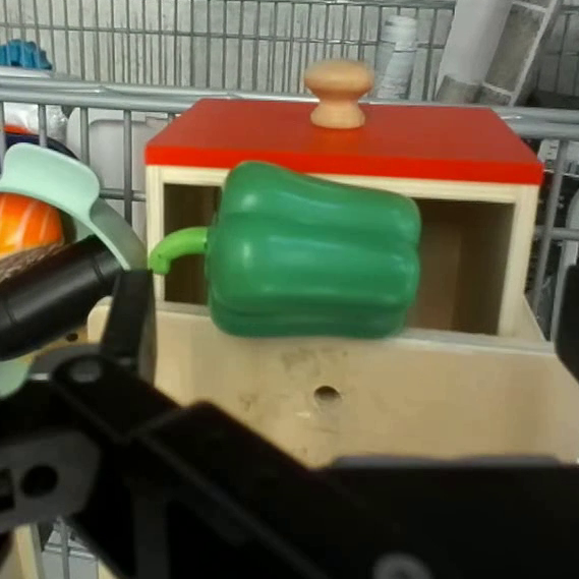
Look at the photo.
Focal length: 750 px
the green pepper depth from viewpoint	190 millimeters
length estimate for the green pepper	67 millimeters
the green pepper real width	45 millimeters
